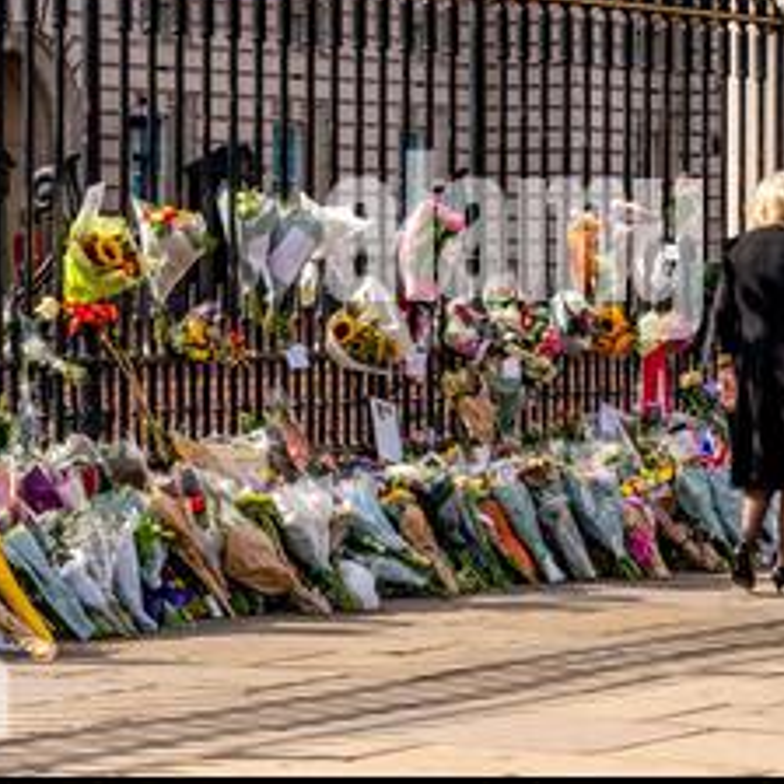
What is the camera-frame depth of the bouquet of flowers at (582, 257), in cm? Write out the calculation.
Edge pixels: (590, 205), (585, 297)
True span parallel to the image plane ~ 37.8 cm
Span in the image = sqrt((590 - 585)**2 + (297 - 205)**2) = 92 px
Focal length ~ 3650 px
Depth = focal length * true span / span in the image = 3650 * 37.8 / 92 = 1499.7 cm
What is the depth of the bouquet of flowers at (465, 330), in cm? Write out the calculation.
Edge pixels: (469, 301), (469, 360)
True span parallel to the image plane ~ 22.6 cm
Span in the image = 360 - 301 = 59 px
Depth = focal length * true span / span in the image = 3650 * 22.6 / 59 = 1398.1 cm
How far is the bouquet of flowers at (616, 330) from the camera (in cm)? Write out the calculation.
Edge pixels: (613, 303), (613, 357)
True span parallel to the image plane ~ 22.0 cm
Span in the image = 357 - 303 = 54 px
Depth = focal length * true span / span in the image = 3650 * 22.0 / 54 = 1487.0 cm
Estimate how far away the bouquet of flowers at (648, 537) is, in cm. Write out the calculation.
Edge pixels: (631, 496), (655, 579)
True span parallel to the image plane ~ 33.3 cm
Span in the image = sqrt((655 - 631)**2 + (579 - 496)**2) = 86 px
Depth = focal length * true span / span in the image = 3650 * 33.3 / 86 = 1413.3 cm
